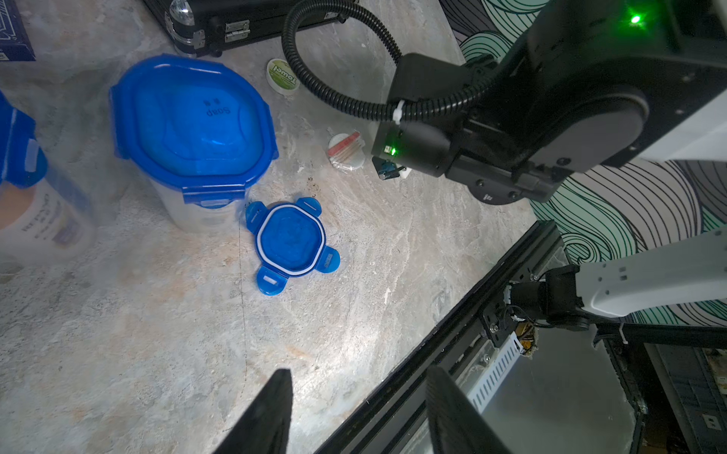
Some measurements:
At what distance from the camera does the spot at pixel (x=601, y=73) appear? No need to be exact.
5 inches.
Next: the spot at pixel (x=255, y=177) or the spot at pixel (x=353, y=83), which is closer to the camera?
The spot at pixel (x=255, y=177).
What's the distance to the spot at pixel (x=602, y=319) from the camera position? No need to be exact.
15 inches.
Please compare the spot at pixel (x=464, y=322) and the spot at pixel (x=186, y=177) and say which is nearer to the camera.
The spot at pixel (x=186, y=177).
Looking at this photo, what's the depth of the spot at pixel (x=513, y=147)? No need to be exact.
7 inches.
